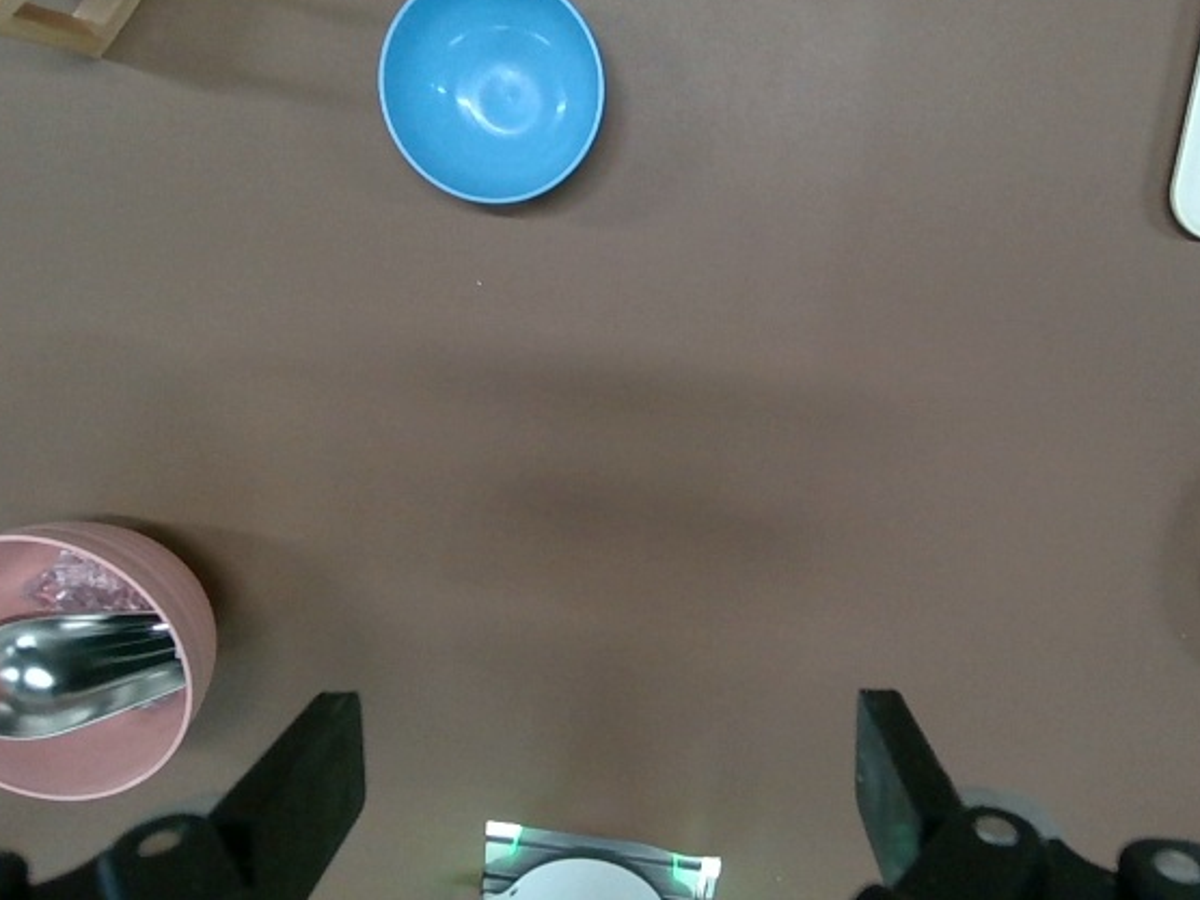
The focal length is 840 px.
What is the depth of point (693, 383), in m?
0.585
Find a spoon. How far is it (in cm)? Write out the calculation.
Location: (46, 674)
Edge pixels: (71, 613), (77, 725)
Apparent span = sqrt((77 - 71)^2 + (725 - 613)^2) = 112 px
Physical span ≈ 8.1 cm
Distance from the camera = focal length * physical span / apparent span = 840 * 8.1 / 112 = 60.8 cm
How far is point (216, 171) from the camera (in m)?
0.560
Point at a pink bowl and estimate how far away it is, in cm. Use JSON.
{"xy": [104, 758], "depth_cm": 59.4}
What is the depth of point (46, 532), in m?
0.545
